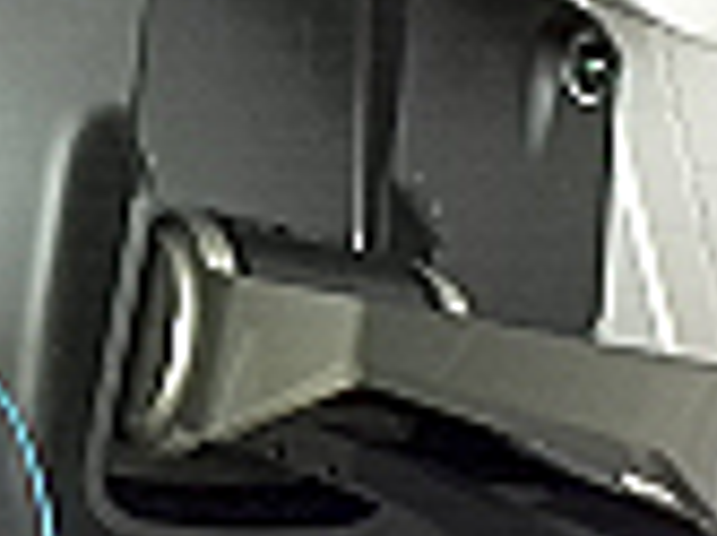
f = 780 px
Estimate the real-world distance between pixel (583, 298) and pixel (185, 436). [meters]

I get 0.392 metres.

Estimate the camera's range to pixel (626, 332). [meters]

I'd estimate 1.103 metres.

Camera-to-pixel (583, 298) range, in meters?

Roughly 0.651 metres.

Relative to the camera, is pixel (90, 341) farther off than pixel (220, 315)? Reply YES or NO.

YES

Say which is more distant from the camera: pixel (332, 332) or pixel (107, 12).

Probably pixel (107, 12).

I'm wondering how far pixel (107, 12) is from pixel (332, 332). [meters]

Close to 0.252 metres.

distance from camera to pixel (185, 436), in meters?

About 0.356 metres.

